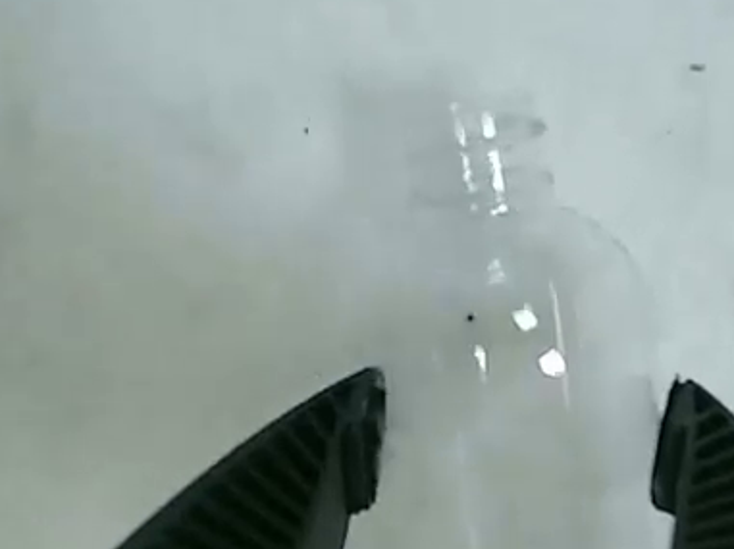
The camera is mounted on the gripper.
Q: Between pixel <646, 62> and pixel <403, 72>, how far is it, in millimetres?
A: 41 mm
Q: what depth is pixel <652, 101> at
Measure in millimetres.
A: 143 mm
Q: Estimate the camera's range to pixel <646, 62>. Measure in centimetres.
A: 14 cm
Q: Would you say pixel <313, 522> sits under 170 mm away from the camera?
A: yes
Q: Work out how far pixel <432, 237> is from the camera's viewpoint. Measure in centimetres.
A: 15 cm
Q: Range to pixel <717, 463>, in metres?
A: 0.11 m
